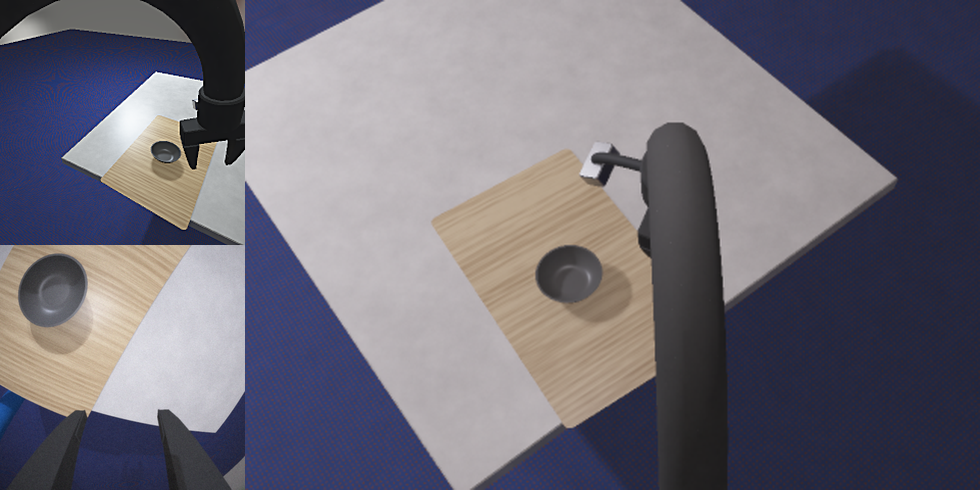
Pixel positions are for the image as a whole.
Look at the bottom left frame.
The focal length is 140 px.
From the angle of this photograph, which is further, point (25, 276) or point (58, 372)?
point (58, 372)

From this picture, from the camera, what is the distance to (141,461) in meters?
1.33

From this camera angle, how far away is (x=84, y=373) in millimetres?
222

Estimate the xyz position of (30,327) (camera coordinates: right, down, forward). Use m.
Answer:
(-0.140, -0.058, 0.183)

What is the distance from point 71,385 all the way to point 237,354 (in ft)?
1.16

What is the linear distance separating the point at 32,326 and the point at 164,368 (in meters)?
0.22

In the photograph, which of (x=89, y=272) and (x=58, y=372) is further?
(x=58, y=372)

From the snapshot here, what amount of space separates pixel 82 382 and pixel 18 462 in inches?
72.47

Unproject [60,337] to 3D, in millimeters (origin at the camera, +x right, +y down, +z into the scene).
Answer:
(-91, -43, 196)

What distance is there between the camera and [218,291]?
7.80 inches

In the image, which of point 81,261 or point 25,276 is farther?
point 81,261

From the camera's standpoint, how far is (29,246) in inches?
5.21

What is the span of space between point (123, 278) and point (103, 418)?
992 millimetres

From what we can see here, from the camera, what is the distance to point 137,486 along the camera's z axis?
5.302 ft

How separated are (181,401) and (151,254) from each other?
27.6 centimetres

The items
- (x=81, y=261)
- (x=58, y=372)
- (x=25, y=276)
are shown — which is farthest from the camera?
(x=58, y=372)

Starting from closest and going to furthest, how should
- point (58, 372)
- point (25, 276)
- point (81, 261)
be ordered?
point (25, 276) < point (81, 261) < point (58, 372)

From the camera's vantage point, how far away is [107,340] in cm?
20.8

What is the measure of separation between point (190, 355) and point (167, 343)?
0.06 metres

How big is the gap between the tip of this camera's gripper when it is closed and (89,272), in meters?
0.18

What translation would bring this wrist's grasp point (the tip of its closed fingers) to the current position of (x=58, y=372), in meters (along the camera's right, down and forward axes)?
(-0.100, -0.036, 0.085)

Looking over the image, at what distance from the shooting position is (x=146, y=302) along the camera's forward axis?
195mm

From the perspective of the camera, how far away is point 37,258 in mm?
145

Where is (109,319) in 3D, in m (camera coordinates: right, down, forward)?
(-0.019, -0.067, 0.198)

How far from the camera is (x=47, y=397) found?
22.8 cm
